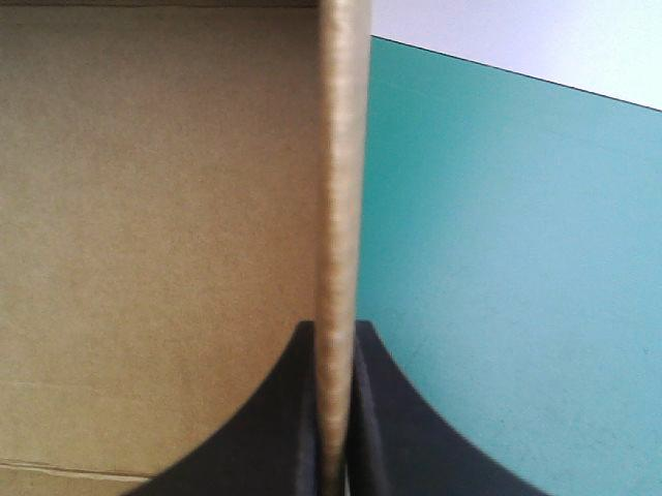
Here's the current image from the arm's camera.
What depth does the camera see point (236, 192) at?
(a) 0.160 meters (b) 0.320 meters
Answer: (a)
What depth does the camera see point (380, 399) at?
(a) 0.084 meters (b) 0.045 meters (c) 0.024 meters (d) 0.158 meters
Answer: (a)
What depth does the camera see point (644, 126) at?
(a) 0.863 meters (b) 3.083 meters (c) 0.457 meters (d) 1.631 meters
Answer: (c)
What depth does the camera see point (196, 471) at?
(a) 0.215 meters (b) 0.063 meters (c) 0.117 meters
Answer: (b)
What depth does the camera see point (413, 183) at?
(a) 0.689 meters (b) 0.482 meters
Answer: (b)
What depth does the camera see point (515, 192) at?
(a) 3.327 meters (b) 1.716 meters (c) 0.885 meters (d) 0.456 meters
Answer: (d)
